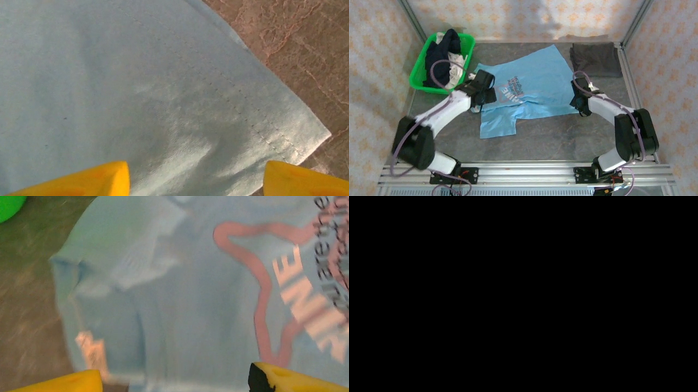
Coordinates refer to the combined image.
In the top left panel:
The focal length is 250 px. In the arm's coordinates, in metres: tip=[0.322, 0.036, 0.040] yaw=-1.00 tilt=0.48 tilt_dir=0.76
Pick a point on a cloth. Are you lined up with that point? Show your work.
Cloth: at (116, 74)
Where the gripper would land: (201, 153)
Offset right in the picture ≈ -0.041 m
Offset up in the picture ≈ 0.038 m
Picture right, in the arm's axes = (cos(yaw), sin(yaw)) = (cos(-1.00), sin(-1.00)) = (0.540, -0.841)
Picture up, in the arm's axes = (-sin(yaw), cos(yaw)) = (0.841, 0.540)
Move = offset right × picture right + offset up × picture up = -0.041 × (0.540, -0.841) + 0.038 × (0.841, 0.540) = (0.010, 0.055) m
New position = tip + move = (0.322, 0.036) + (0.010, 0.055) = (0.332, 0.091) m
Distance to move = √(0.010² + 0.055²) = 0.056 m
Lined up (within 0.02 m)? 0.056 ≥ 0.02, so no
